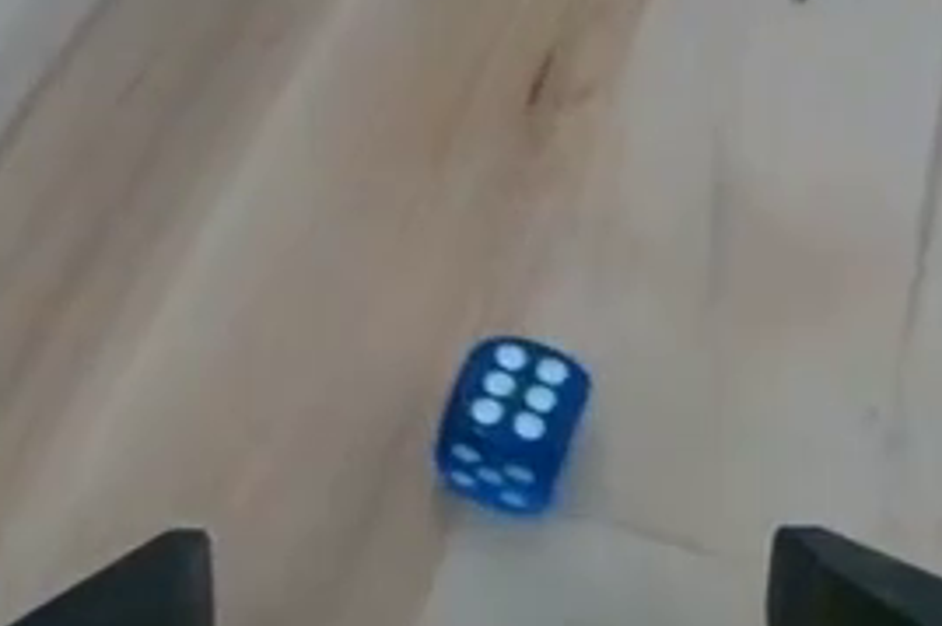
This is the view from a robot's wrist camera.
grip width for the small blue die @ 509,421: 14 mm
